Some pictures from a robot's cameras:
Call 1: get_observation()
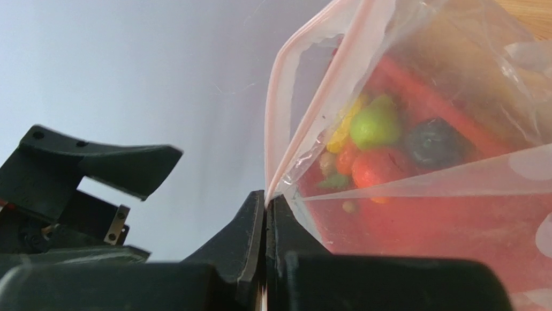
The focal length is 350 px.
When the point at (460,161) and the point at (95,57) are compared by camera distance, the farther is the point at (95,57).
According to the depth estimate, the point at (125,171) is 25.3 cm from the camera.
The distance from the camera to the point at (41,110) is 60.7 cm.
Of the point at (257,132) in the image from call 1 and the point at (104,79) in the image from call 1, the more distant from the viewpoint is the point at (257,132) in the image from call 1.
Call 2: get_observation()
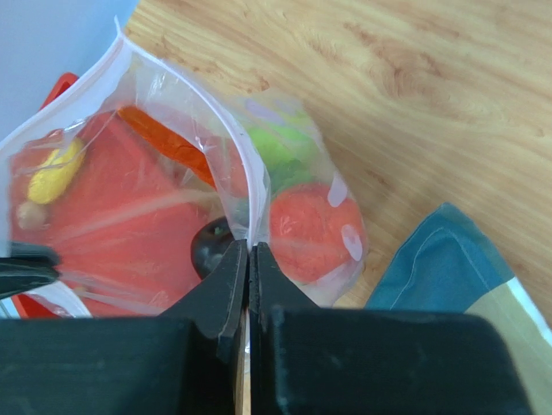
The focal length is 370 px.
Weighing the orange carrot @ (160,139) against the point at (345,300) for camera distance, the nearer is the orange carrot @ (160,139).
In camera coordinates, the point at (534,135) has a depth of 36.0 cm.
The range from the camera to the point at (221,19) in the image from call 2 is 50.8 cm.
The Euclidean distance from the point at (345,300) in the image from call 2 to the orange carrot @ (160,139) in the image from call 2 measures 28.6 cm.
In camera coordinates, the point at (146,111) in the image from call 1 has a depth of 64.7 cm.
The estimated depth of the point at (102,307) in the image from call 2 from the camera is 17.3 cm.
